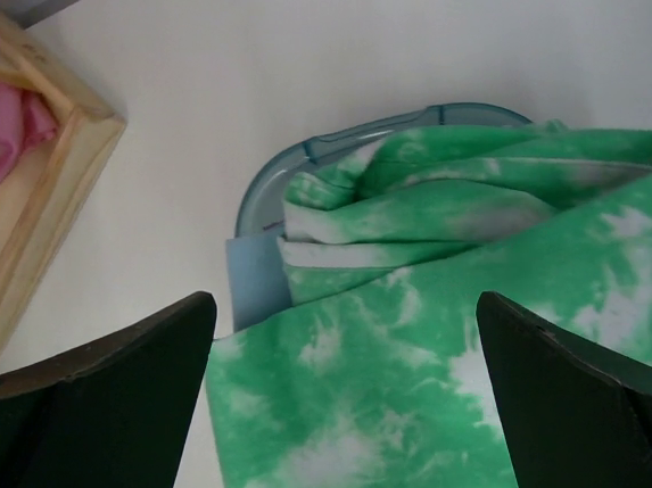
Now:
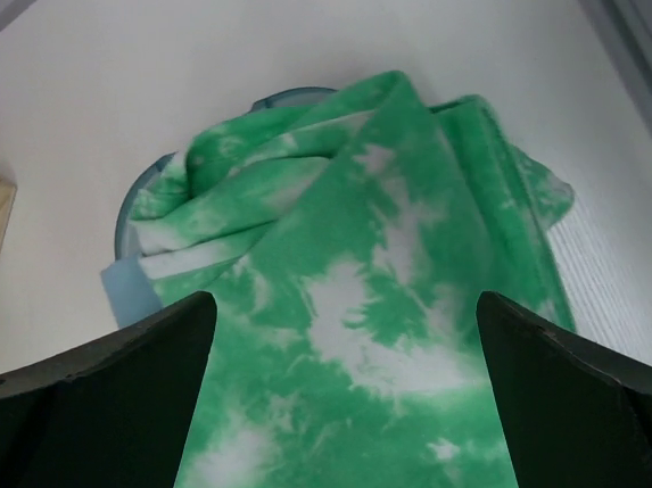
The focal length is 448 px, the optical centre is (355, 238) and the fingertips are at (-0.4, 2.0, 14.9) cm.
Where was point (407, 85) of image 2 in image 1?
out of view
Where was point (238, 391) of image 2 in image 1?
[352, 397]
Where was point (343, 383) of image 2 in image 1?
[469, 418]
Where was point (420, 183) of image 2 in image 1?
out of view
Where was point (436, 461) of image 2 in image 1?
out of view
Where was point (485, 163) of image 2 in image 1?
out of view
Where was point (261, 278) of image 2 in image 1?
[414, 294]
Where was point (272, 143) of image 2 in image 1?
[471, 164]
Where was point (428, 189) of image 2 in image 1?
out of view
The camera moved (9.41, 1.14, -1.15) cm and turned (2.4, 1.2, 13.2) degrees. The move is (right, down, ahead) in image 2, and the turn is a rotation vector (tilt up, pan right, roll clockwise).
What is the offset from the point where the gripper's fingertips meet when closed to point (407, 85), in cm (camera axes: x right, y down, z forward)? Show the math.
In image 1: out of view, so can't triangulate
Estimated depth ≈ 18.5 cm
Right of the camera = (x − centre x) × depth / focal length = (407 − 355) × 18.5 / 448 = 2.1 cm
Down from the camera = (y − centre y) × depth / focal length = (85 − 238) × 18.5 / 448 = -6.3 cm
Offset = (right, down, depth) − fingertips = (2.1, -6.3, 18.5) − (-0.4, 2.0, 14.9) = (2.5, -8.3, 3.6) cm
Between the fingers? no
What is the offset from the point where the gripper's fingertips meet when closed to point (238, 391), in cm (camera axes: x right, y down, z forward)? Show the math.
In image 1: (352, 397)
Lens distortion: small
With the camera's turn undone = (352, 397) rotated by (-2.4, -1.2, -13.2) degrees = (382, 416)
Parallax in x = 382 − 238 = 144 px
Pixels from centre = 382 − 355 = 27 px
Depth = (focal length × move right − pixels from centre × move ahead) / parallax = (448 × 9.41 − 27 × (-1.15)) / 144 = (4215.68 − (-31.05)) / 144 = 4246.73 / 144 = 29.5 cm
Right of the camera ≈ -7.8 cm
Down from the camera ≈ 10.2 cm
Offset = (right, down, depth) − fingertips = (-7.8, 10.2, 29.5) − (-0.4, 2.0, 14.9) = (-7.4, 8.2, 14.6) cm
Between the fingers? no
